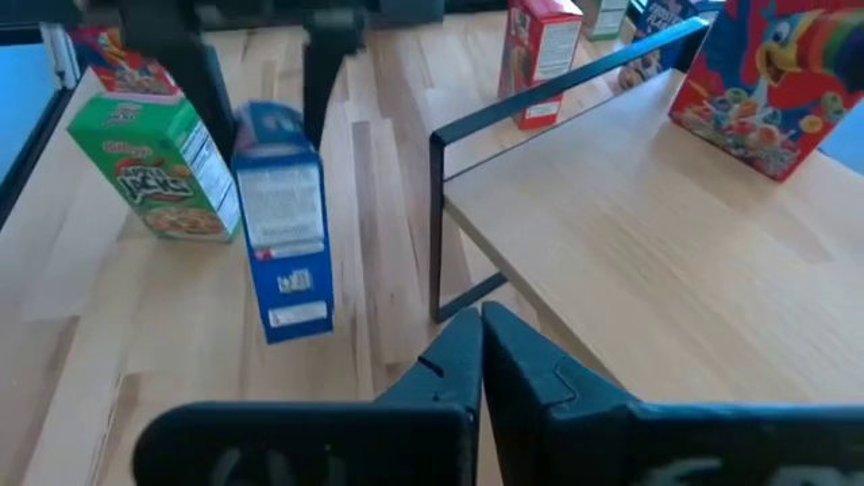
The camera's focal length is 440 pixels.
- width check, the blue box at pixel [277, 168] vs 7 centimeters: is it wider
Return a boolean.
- False
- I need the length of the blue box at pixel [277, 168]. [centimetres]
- around 13.4 centimeters
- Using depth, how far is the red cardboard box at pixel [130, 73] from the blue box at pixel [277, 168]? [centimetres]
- Around 41.4 centimeters, point to point.
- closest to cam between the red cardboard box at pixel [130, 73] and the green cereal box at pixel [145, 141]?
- The green cereal box.
